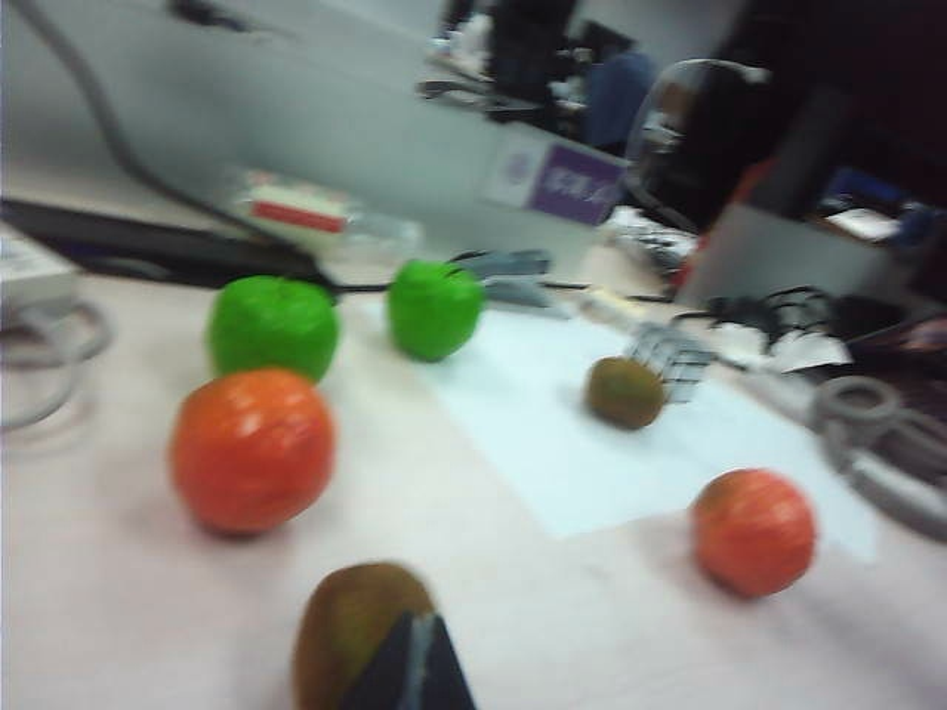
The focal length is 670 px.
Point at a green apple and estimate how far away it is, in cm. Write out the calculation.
Position in the image: (435, 299)
Endpoints: (435, 262), (435, 360)
Span in the image = 360 - 262 = 98 px
Actual span: about 8.0 cm
Depth = focal length * actual span / span in the image = 670 * 8.0 / 98 = 54.7 cm
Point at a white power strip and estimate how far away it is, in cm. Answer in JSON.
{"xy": [37, 277], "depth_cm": 37.8}
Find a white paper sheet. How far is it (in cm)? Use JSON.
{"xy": [583, 474], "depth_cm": 49.7}
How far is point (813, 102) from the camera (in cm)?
100.3
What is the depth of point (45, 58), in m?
0.526
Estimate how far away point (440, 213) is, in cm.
75.6
